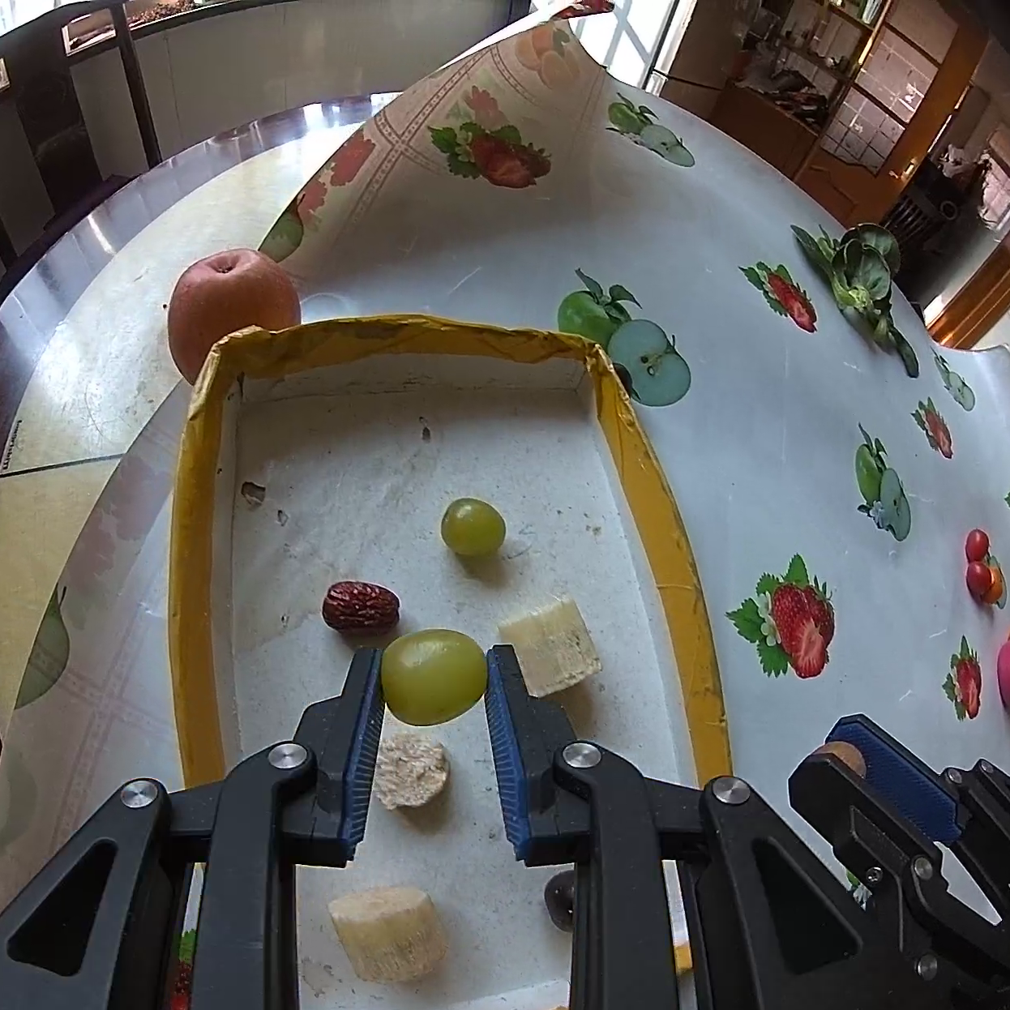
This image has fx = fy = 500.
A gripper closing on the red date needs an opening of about 2.1 centimeters.
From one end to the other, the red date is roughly 3.0 centimeters.
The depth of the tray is 20.0 centimeters.
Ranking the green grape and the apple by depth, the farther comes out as the apple.
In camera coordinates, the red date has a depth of 18.5 centimeters.
